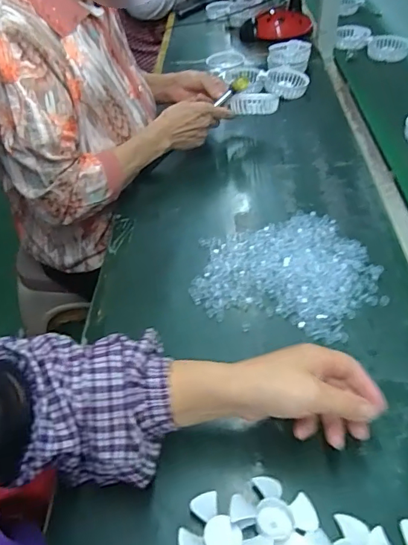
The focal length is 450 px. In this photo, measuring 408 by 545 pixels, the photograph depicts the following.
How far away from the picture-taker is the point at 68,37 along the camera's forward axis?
0.600 meters

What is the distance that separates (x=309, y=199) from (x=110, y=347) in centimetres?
43.1

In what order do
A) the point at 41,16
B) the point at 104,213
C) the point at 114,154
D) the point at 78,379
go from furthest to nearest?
the point at 104,213 > the point at 114,154 > the point at 41,16 > the point at 78,379

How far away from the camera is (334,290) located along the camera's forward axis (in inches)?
23.31

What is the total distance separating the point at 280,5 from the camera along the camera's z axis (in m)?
1.263

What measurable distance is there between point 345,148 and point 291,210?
0.205 meters

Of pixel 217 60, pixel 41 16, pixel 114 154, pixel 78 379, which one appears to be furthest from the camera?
pixel 217 60

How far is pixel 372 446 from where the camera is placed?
1.591 feet

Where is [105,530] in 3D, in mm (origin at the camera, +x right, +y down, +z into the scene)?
(-91, 222, 435)

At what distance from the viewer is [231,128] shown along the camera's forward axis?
87.3cm

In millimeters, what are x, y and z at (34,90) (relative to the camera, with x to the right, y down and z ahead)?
(-232, -250, 560)

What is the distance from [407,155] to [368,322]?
394 mm

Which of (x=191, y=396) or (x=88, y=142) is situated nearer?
(x=191, y=396)

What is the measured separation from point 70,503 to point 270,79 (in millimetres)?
863

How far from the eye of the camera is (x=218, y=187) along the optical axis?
77.1cm

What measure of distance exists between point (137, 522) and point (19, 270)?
67.1 centimetres

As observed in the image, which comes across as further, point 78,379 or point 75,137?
point 75,137

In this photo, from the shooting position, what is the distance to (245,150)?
846 millimetres

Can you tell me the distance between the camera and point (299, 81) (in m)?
0.966

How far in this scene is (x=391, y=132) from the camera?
2.843 feet

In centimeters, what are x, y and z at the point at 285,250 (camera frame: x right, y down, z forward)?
(10.9, -3.7, 63.9)

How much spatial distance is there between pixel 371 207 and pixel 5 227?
162.9 centimetres
